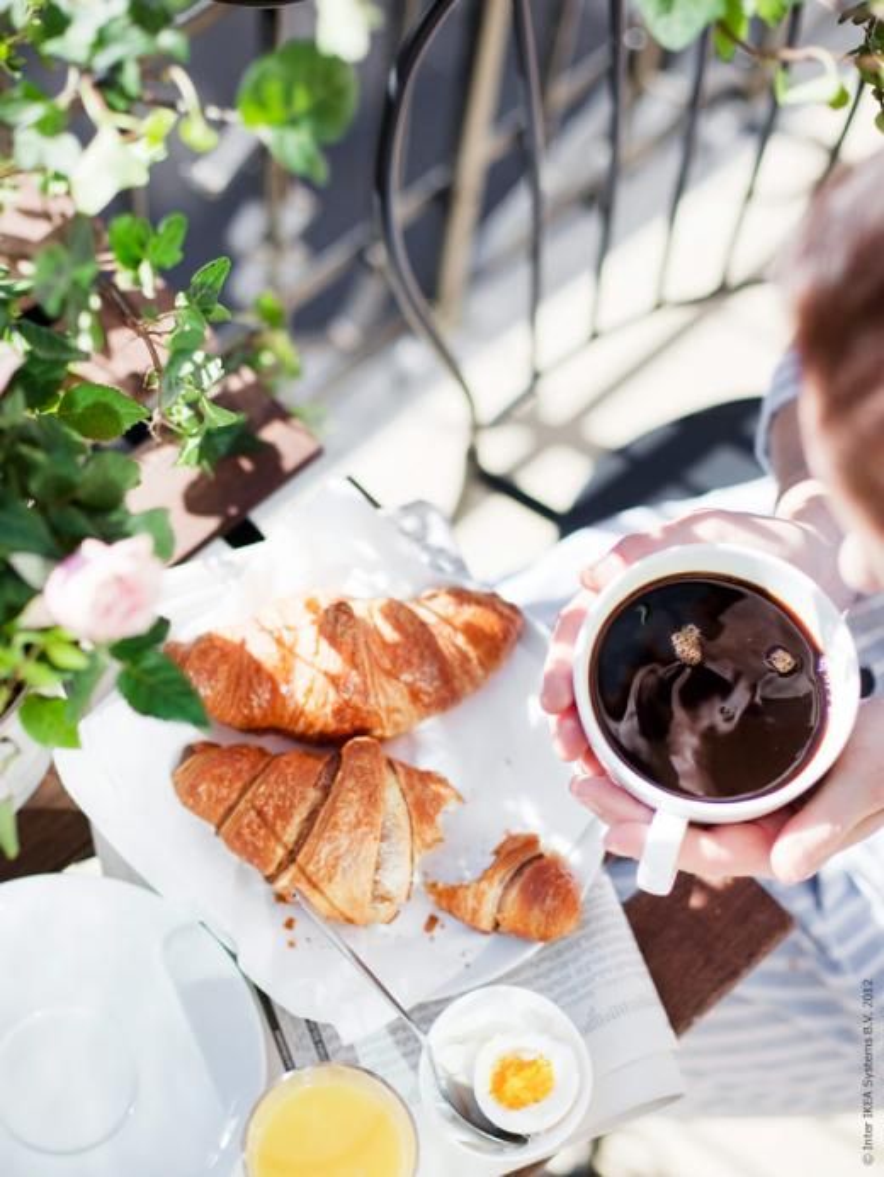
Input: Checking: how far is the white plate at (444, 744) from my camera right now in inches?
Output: 38.3 inches.
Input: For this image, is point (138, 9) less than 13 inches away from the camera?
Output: No.
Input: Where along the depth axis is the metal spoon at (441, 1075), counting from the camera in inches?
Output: 35.0 inches.
